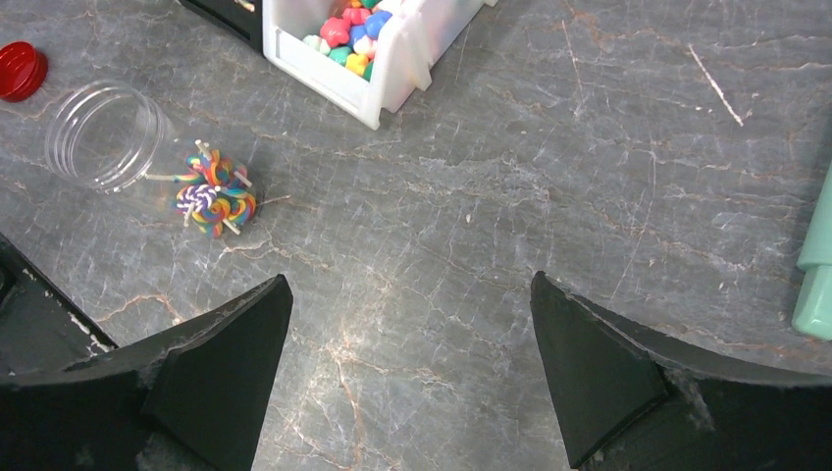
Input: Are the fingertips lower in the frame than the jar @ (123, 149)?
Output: Yes.
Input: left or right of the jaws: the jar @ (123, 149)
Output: From what I can see, left.
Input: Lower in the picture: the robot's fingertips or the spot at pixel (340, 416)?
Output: The spot at pixel (340, 416) is lower in the picture.
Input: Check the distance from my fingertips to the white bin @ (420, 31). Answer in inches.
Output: Looks like 7.7in.
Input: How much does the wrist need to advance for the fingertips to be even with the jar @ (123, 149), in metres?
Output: Around 0.094m forward.
